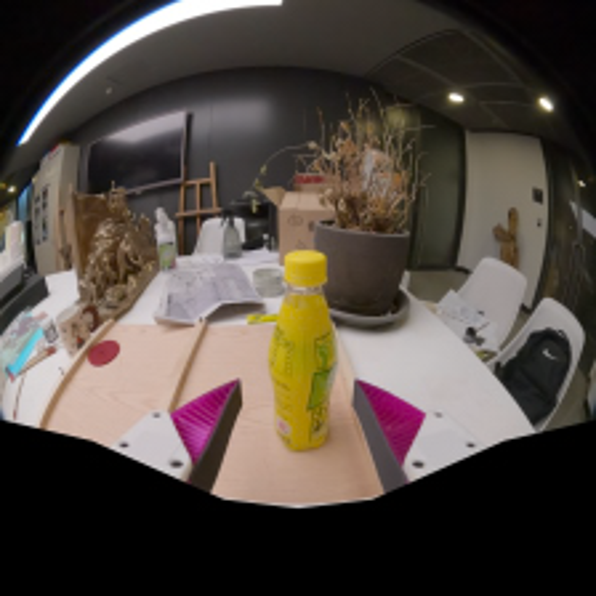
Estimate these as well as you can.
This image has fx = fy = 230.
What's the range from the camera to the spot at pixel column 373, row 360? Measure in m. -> Approximately 0.396 m.
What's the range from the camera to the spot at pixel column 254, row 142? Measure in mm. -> Approximately 2029 mm.
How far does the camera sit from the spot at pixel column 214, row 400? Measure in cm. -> Approximately 12.7 cm.
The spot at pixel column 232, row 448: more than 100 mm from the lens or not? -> Yes.
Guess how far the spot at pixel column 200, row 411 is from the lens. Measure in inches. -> Approximately 4.4 in.
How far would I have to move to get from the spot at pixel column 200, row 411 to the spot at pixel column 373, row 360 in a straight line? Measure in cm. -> Approximately 34.6 cm.
